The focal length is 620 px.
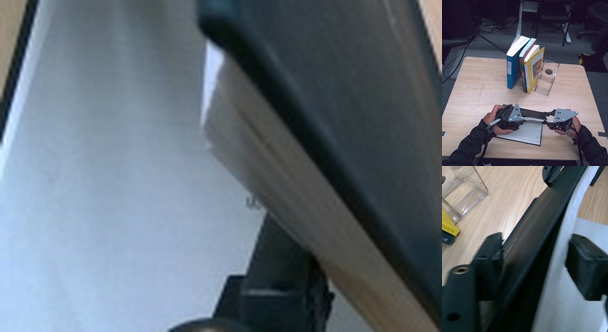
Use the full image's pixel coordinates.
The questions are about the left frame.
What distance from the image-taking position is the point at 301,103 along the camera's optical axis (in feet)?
0.20

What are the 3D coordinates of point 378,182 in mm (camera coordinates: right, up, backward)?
(19, -2, -72)

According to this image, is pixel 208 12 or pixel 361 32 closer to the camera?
pixel 208 12

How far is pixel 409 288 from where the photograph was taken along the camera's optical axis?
0.07 metres

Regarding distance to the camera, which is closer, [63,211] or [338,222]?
[338,222]

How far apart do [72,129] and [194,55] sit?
0.06 metres

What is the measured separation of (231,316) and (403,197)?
28 mm

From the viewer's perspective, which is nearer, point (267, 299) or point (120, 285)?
point (267, 299)

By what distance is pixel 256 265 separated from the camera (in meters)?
0.08

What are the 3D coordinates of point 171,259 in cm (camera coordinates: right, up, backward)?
(-1.4, -2.9, -19.8)

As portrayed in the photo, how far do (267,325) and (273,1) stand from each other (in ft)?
0.12

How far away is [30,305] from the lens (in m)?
0.19

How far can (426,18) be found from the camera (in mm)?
308

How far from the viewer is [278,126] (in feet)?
0.20

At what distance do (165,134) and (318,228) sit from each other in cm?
16.4

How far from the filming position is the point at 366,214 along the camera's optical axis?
0.07 m

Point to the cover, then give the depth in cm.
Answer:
(321, 24), 7.6 cm

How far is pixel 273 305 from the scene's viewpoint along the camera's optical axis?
0.07 m
